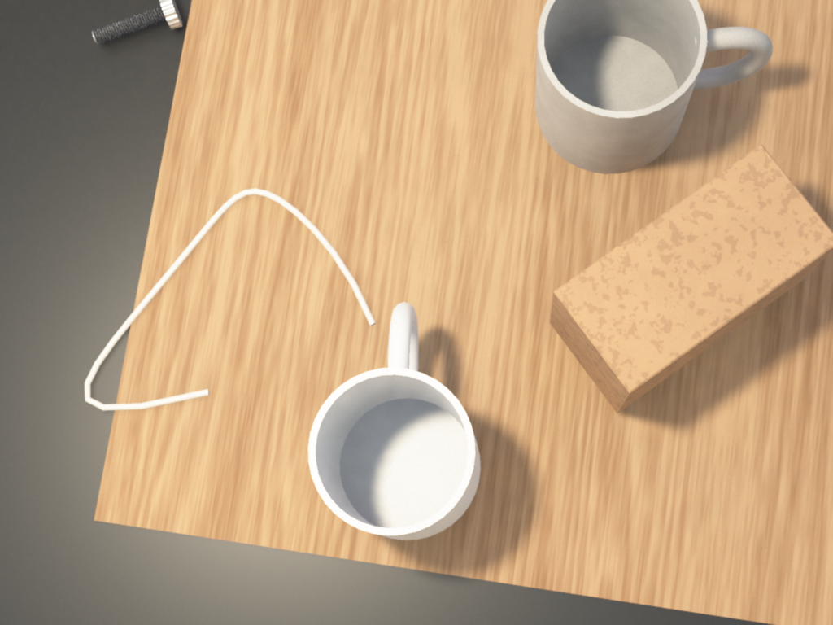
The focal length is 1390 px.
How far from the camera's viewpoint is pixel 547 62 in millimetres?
635

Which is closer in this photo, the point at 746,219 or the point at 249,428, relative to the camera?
the point at 746,219

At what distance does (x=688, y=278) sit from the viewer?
0.621 metres

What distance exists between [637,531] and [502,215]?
0.569 ft

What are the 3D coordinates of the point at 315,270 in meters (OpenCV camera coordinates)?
(-0.052, -0.022, 0.717)

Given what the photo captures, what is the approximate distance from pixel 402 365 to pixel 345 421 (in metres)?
0.058

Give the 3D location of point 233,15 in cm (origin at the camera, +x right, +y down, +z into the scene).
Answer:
(-9.9, -15.9, 74.7)

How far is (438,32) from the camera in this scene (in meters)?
0.736

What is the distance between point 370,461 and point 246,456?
0.064 m

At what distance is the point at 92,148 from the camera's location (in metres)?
0.739

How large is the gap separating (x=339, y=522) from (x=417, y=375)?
0.385ft

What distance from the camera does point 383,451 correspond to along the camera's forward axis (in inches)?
27.31

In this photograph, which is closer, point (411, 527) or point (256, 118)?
point (411, 527)

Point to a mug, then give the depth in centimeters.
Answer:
[395,446], 69.4 centimeters

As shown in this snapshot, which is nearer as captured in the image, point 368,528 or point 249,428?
point 368,528

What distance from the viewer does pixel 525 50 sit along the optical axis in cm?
73.1

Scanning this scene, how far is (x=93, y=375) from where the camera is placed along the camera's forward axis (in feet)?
2.340

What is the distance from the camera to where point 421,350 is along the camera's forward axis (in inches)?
27.78
